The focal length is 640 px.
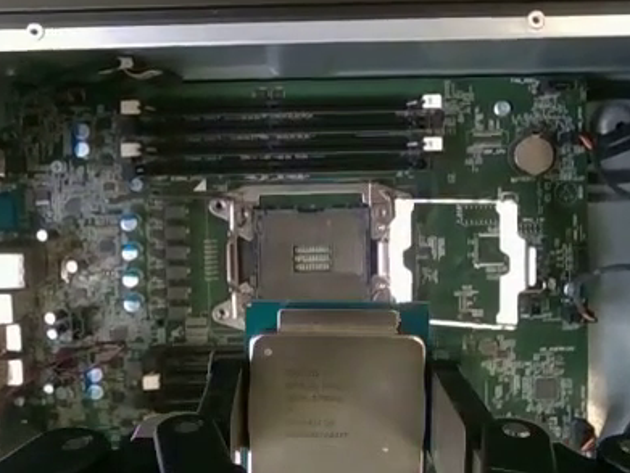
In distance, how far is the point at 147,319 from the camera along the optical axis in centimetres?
32.7

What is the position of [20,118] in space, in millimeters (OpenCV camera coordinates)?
(-150, -60, 314)

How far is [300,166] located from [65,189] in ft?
0.396

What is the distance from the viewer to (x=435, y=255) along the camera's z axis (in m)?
0.333

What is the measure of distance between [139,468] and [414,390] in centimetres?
6.6

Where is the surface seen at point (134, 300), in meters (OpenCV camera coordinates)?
(-0.091, 0.032, 0.318)

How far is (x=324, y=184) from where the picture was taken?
324 millimetres

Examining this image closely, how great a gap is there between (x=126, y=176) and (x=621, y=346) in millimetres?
280

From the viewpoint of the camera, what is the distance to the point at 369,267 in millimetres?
327

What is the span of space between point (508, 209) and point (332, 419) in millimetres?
183

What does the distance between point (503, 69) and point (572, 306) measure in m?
0.126

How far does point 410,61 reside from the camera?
28.0 cm

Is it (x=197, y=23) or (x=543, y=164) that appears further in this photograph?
(x=543, y=164)

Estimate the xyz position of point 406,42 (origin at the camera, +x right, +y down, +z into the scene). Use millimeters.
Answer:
(26, -55, 178)

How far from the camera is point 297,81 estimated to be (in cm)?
32.0

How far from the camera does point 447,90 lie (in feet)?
1.058

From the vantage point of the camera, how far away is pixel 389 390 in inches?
5.77

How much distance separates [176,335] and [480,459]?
0.792ft

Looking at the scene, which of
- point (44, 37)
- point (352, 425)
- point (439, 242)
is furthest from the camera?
point (439, 242)

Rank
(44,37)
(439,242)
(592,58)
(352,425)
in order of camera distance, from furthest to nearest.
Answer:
(439,242), (592,58), (44,37), (352,425)

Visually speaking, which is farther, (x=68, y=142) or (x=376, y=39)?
(x=68, y=142)

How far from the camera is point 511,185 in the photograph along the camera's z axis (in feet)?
1.084

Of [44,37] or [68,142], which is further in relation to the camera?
[68,142]
